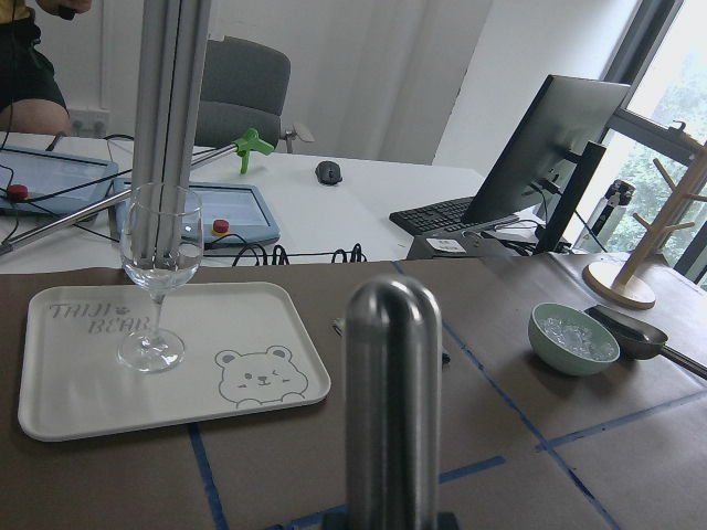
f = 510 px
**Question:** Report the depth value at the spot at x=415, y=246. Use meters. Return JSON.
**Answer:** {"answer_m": 1.100}

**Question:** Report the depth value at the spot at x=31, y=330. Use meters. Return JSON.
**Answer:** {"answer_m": 0.547}

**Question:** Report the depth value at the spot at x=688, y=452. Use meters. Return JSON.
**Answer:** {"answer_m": 0.685}

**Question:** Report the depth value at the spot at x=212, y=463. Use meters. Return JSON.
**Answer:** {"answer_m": 0.481}

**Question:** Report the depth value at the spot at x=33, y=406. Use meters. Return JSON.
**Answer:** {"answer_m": 0.476}

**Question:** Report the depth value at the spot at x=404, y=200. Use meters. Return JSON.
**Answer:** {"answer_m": 1.422}

